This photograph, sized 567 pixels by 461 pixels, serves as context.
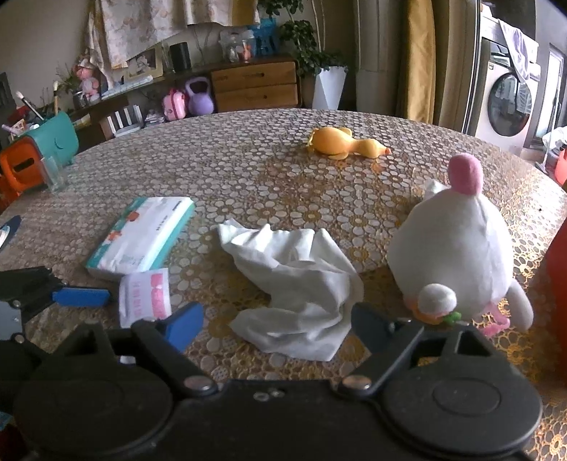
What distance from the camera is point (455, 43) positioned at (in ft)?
3.093

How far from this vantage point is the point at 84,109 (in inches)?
54.41

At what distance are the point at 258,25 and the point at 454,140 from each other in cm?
152.9

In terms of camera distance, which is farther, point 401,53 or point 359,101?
point 359,101

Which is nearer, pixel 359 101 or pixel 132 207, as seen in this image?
pixel 132 207

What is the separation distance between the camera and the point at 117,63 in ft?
4.276

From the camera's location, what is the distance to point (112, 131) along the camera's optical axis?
61.57 inches

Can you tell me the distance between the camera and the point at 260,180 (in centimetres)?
33.0

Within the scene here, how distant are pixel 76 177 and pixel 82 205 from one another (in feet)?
0.512

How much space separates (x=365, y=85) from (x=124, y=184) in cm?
156.5

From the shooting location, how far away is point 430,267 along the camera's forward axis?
0.474 ft

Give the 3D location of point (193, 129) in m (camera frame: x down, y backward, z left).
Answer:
(-0.210, -0.505, 0.185)

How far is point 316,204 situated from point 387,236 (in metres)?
0.084

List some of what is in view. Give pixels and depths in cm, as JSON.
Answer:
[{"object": "tabletop", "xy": [248, 166], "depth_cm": 36.2}, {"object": "round white plush toy", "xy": [454, 256], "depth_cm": 13.5}, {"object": "crumpled white cloth", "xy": [295, 274], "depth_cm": 18.2}, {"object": "smooth rubbery yellow duck", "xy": [342, 143], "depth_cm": 34.8}]

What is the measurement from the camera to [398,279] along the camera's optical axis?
174 mm

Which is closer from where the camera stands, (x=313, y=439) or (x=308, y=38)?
(x=313, y=439)

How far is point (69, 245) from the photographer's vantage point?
0.898ft

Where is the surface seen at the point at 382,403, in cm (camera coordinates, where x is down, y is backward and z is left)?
(4.1, -5.1, -2.4)
